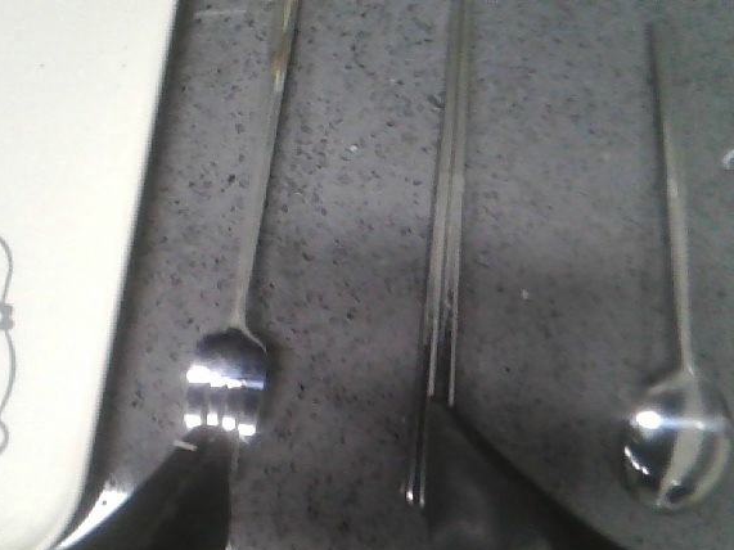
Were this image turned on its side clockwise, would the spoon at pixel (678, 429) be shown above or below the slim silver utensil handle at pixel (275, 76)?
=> Below.
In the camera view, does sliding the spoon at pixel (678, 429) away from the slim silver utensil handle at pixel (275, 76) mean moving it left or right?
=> Right.
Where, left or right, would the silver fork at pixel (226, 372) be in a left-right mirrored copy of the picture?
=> Right.
